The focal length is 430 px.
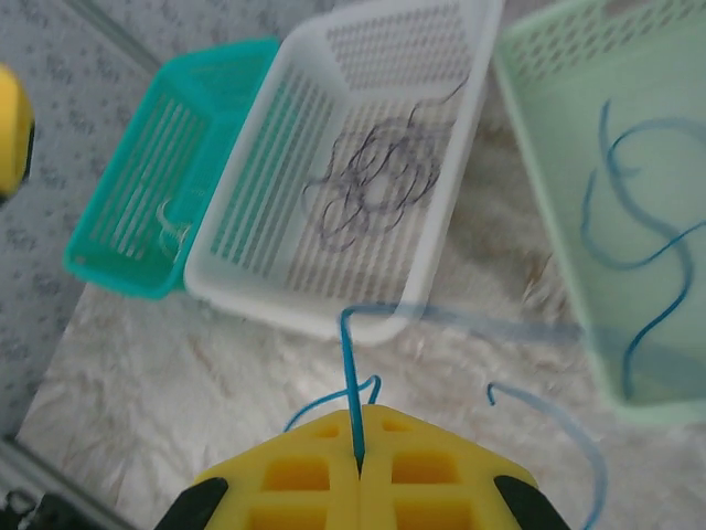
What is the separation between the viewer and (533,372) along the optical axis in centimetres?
34.5

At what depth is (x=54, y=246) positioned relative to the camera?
748 mm

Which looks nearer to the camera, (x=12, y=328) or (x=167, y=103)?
(x=167, y=103)

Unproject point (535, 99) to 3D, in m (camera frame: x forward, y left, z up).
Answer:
(0.429, -0.181, 0.166)

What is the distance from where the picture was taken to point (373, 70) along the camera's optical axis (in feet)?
1.673

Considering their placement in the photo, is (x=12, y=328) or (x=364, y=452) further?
(x=12, y=328)

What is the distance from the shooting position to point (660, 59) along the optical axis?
0.384 metres

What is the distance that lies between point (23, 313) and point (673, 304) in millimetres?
890

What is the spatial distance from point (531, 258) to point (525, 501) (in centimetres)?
35.1

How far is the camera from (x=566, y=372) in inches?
13.12

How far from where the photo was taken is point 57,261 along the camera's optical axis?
755 mm

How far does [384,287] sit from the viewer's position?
17.09 inches

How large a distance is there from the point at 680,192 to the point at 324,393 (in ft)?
1.166

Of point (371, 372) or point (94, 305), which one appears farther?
point (94, 305)

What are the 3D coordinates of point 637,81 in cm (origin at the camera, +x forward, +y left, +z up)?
(38.7, -25.6, 16.7)

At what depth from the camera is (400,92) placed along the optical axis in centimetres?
51.4

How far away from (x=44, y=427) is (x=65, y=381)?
71 mm

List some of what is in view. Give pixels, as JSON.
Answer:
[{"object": "green basket", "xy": [530, 144]}, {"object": "blue cable", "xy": [350, 387]}]
